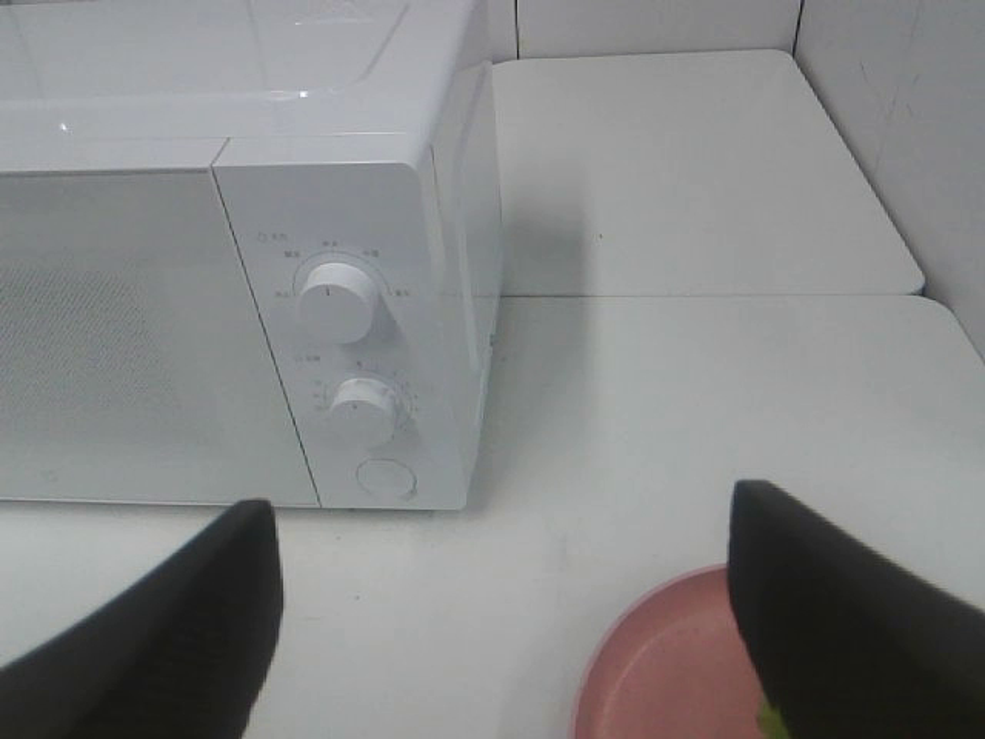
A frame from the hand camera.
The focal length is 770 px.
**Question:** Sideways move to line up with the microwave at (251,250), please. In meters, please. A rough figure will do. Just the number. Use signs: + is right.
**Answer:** -0.11

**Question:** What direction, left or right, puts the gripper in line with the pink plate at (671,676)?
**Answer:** right

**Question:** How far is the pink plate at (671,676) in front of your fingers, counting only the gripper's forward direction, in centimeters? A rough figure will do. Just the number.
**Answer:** 21

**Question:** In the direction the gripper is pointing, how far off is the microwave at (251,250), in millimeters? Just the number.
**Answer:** 250

